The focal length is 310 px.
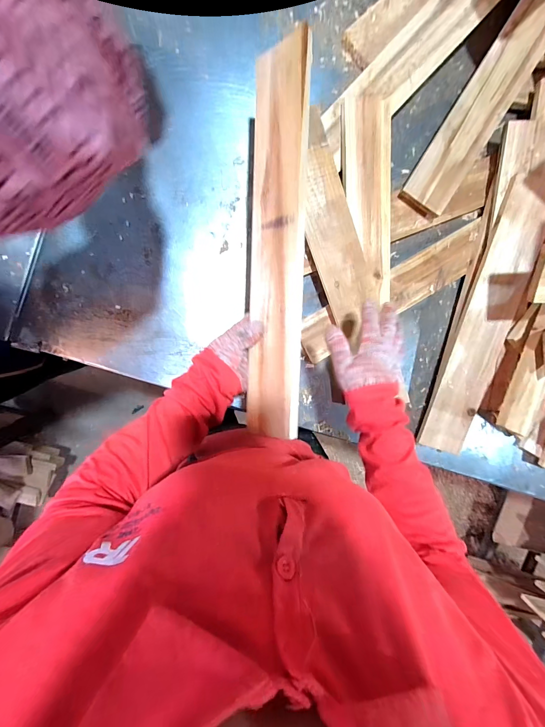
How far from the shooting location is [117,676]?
142 mm

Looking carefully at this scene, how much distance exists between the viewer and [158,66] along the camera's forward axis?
1.527 ft

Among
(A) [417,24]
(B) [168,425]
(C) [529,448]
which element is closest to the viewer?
(B) [168,425]

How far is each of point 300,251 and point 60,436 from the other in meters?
1.227

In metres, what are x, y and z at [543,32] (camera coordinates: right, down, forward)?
(0.437, -0.533, 0.498)

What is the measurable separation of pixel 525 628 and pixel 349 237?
1.764 metres

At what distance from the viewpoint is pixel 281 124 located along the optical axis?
1.260 ft

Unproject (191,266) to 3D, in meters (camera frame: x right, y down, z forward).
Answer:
(-0.136, -0.162, 0.515)

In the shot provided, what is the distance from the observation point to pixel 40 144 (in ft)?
0.554

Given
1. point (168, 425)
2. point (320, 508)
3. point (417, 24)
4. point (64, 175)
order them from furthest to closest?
point (417, 24) → point (168, 425) → point (320, 508) → point (64, 175)

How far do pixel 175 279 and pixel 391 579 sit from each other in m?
0.485

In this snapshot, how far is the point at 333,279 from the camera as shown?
506 mm

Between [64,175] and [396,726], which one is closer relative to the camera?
[396,726]

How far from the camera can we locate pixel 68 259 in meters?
0.482

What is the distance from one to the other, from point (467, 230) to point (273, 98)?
0.413 meters

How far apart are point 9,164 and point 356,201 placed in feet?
1.540

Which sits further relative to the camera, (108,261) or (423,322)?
(423,322)

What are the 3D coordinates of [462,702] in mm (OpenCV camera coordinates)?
(96, 172, 157)

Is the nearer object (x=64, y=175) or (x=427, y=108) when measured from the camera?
(x=64, y=175)

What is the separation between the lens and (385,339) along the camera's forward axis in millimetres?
415

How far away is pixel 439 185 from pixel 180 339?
20.26 inches

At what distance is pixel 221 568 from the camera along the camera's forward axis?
0.185m

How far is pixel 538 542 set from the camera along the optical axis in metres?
1.231
